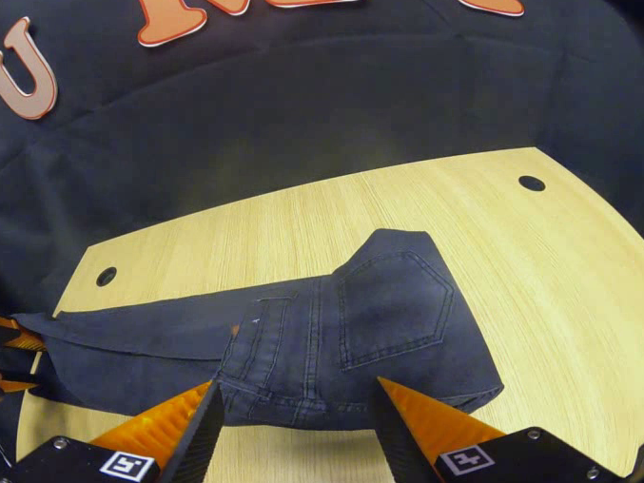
Compared with the spot at (364, 124), is the spot at (432, 331) farther from the camera? (yes/no)
Answer: No
Compared with the spot at (270, 97), is the dark blue denim jeans @ (284, 348) farther from the camera? (yes/no)
Answer: No
Compared with the spot at (247, 472), is the spot at (294, 103) farther from the camera? (yes/no)
Answer: Yes
Compared with the spot at (186, 332), is the spot at (235, 94) farther from the camera? (yes/no)
Answer: Yes
Determine the distance from the spot at (432, 331) to the spot at (186, 332). Tell me briefly.
Answer: 30.3 cm
Measure how far the dark blue denim jeans @ (284, 348) and the spot at (294, 103) are from each other. Tell me briefly.
Answer: Looks like 44.3 cm.
Now find how far the spot at (270, 97) is from the spot at (247, 472). Tell me briefly.
Answer: Around 59.9 cm.
